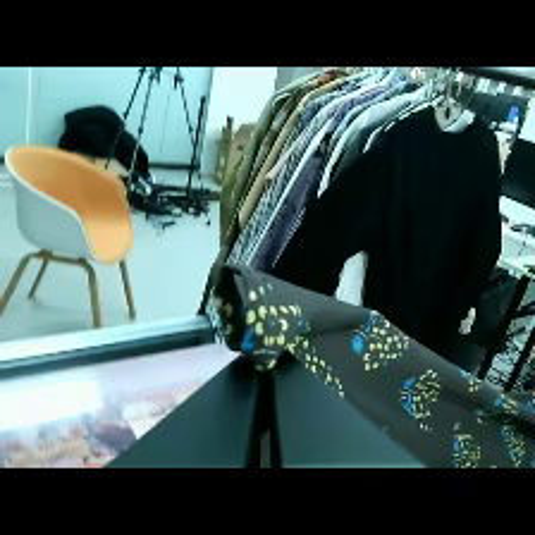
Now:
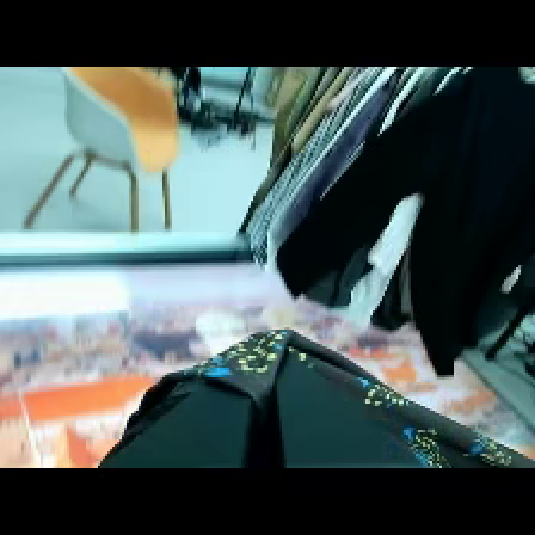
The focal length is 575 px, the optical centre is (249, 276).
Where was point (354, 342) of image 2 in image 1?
hidden
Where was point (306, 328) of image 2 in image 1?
hidden
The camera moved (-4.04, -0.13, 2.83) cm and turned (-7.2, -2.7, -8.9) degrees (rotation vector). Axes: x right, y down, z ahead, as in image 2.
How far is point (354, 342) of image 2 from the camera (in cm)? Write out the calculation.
In image 1: hidden, so can't triangulate
Estimated depth ≈ 119.0 cm
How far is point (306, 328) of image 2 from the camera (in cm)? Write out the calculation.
In image 1: hidden, so can't triangulate
Estimated depth ≈ 117.2 cm
